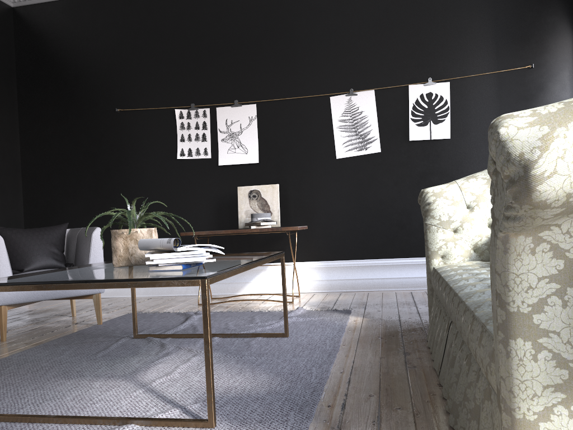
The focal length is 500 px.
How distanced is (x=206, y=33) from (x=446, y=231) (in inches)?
145

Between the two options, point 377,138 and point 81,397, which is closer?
point 81,397

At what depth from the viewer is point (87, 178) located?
5812mm

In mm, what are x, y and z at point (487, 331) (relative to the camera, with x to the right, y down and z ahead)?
(564, 298, 1391)

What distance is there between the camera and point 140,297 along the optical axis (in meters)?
5.65

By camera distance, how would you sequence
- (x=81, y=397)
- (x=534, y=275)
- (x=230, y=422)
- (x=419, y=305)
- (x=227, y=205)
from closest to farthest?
(x=534, y=275)
(x=230, y=422)
(x=81, y=397)
(x=419, y=305)
(x=227, y=205)

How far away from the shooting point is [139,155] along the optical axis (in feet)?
18.6

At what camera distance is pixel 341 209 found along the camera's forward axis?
5238 millimetres

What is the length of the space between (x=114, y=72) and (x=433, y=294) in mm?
4464

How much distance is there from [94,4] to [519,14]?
463cm

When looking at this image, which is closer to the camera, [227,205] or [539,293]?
[539,293]

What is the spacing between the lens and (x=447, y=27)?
16.4ft

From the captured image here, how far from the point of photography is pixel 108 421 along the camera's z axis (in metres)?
1.90

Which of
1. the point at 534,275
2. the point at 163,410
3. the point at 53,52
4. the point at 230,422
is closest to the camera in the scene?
the point at 534,275

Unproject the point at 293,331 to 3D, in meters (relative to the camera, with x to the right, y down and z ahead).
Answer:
(0.05, 0.73, 3.38)

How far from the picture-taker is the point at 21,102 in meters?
5.97

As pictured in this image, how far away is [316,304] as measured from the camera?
4473 millimetres

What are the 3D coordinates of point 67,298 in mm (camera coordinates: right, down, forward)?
(-1786, 603, 4056)

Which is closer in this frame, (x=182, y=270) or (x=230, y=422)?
(x=230, y=422)

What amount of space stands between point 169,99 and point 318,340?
3631 millimetres

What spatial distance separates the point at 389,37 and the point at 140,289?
3.86 metres

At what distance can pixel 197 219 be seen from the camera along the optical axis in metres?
5.55

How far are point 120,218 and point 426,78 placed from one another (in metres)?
3.70
